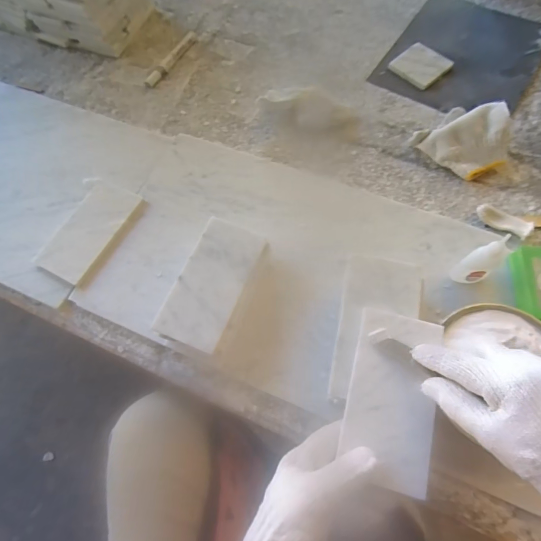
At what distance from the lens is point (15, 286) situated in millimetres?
512

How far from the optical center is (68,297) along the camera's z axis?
499mm

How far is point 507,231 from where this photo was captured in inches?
19.22

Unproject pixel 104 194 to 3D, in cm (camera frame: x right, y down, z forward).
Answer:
(-24.6, -11.2, 55.5)

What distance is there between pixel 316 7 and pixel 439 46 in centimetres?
23.7

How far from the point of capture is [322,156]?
581 millimetres

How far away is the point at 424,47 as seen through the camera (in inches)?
24.79

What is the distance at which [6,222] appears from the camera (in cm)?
54.8

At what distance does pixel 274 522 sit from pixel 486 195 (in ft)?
1.587

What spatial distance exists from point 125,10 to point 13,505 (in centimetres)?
138.2

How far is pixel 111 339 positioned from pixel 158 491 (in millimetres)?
192

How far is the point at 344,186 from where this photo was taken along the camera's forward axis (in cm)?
53.8

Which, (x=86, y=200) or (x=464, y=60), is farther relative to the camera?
(x=464, y=60)

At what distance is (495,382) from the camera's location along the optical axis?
0.266 metres

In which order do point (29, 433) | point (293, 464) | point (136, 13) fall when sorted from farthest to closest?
point (29, 433) → point (136, 13) → point (293, 464)

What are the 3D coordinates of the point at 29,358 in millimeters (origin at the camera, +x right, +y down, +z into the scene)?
(-870, 316, 1351)

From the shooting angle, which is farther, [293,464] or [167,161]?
[167,161]

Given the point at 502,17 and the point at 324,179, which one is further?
the point at 502,17

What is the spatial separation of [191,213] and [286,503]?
1.221 ft

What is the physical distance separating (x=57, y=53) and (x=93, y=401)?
1.087m

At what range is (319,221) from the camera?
519 mm

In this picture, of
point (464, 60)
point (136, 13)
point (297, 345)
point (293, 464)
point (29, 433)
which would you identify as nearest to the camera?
point (293, 464)

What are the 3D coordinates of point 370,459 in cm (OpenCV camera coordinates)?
(8.2, 15.5, 30.7)
